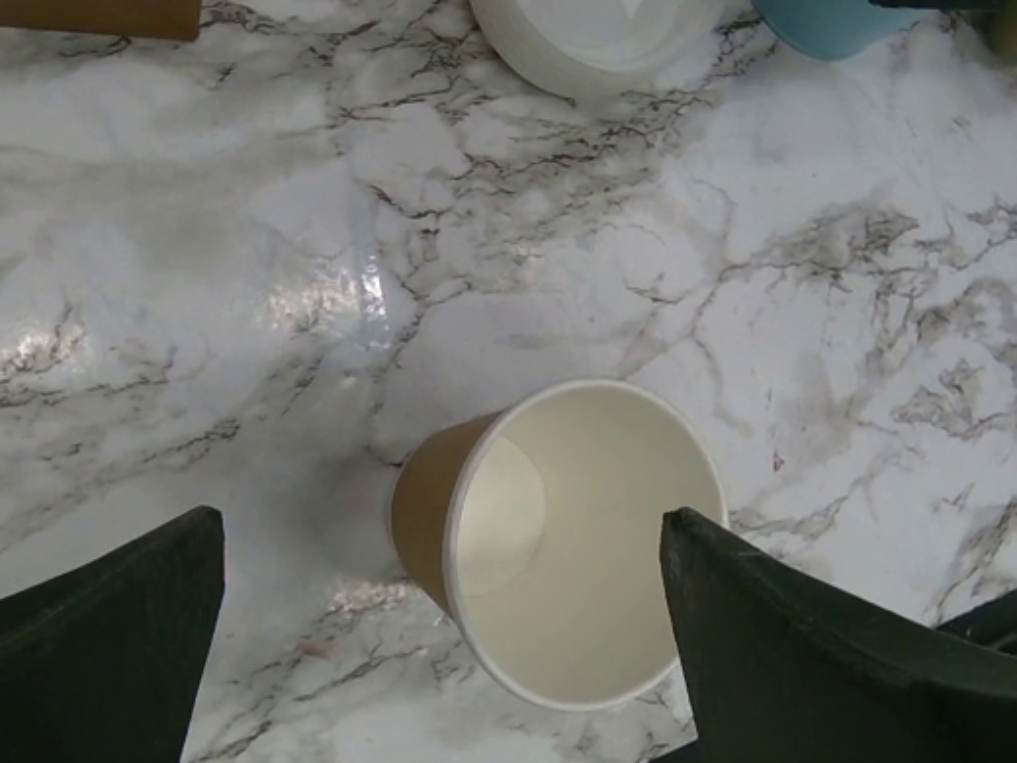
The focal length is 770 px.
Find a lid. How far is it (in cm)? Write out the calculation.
Location: (583, 22)
Edges: (480, 24), (712, 24)
Span in pixels = 712 - 480 = 232 px
Real span ~ 8.3 cm
Depth = focal length * real span / span in pixels = 770 * 8.3 / 232 = 27.5 cm
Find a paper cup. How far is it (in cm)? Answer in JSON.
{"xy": [529, 509], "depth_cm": 29.2}
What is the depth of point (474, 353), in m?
0.288
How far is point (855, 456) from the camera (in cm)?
37.2
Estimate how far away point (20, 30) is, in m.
0.227
